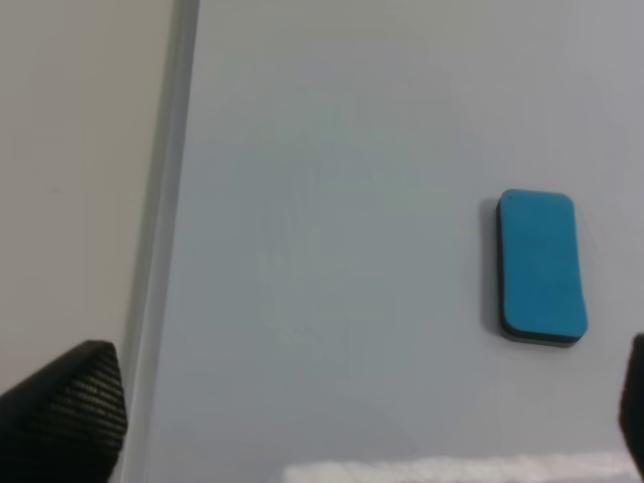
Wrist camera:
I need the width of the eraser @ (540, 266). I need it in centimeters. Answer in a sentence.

The eraser @ (540, 266) is roughly 5 cm across.

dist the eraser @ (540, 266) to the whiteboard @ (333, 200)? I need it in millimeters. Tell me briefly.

Straight-line distance, the eraser @ (540, 266) to the whiteboard @ (333, 200): 153 mm.

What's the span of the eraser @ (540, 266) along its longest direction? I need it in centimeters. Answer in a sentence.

A ruler laid along the eraser @ (540, 266) would read about 11 cm.

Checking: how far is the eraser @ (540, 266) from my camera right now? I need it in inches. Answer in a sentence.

The distance between the lens and the eraser @ (540, 266) is 16 in.

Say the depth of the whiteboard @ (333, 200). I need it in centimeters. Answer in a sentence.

Measured from the camera, the whiteboard @ (333, 200) is 46 cm away.

